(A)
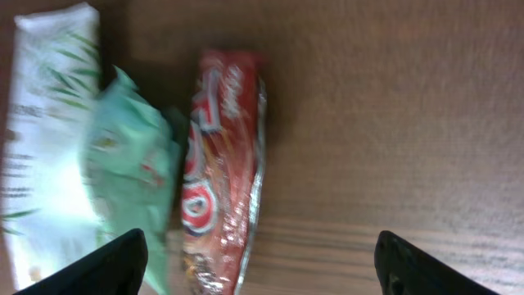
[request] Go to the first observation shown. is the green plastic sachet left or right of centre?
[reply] Left.
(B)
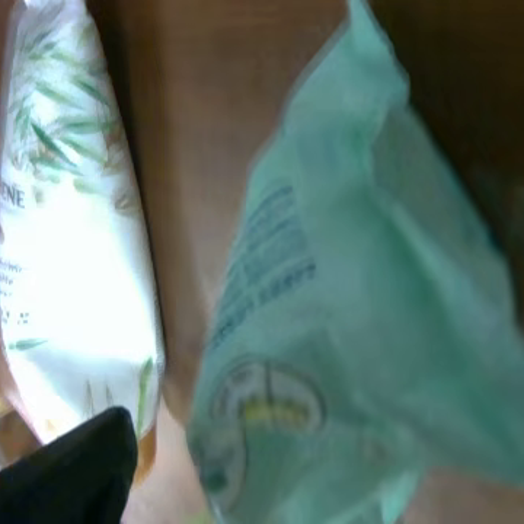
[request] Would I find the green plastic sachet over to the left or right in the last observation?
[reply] Right.
